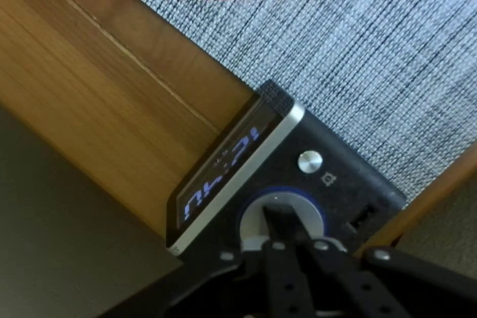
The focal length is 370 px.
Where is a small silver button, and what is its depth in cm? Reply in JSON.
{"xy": [309, 162], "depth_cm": 16.5}
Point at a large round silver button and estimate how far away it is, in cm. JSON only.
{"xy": [254, 217], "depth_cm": 17.2}
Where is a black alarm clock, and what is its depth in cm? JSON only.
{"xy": [347, 182], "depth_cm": 16.6}
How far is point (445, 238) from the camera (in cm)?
31.5
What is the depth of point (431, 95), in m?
0.211
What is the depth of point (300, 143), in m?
0.163
